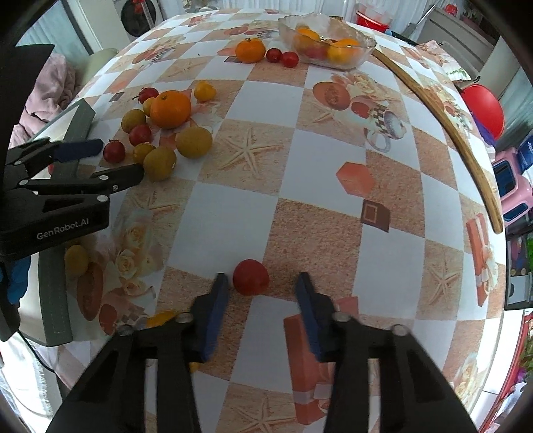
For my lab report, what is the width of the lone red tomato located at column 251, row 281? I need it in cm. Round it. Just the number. 2
